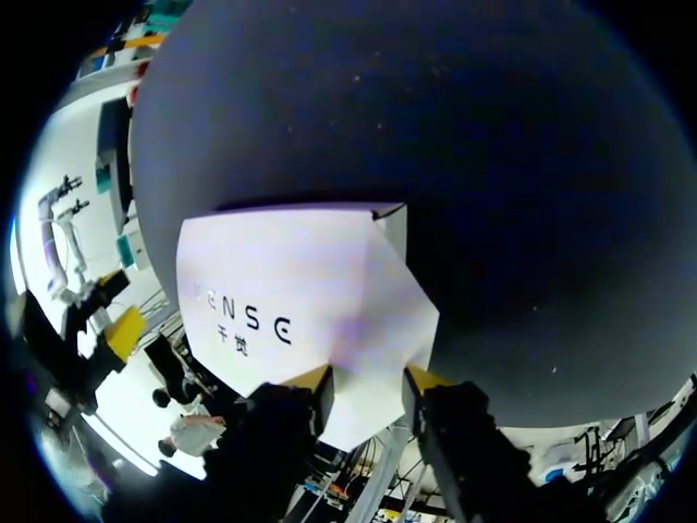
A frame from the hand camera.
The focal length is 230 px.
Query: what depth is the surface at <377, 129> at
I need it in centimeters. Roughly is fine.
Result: approx. 10cm
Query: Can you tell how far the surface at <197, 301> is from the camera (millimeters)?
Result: approx. 179mm
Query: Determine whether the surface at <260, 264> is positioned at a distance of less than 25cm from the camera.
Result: yes
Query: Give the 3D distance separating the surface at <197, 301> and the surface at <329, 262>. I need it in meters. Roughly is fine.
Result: approx. 0.17m
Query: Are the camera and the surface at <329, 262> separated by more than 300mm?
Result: no
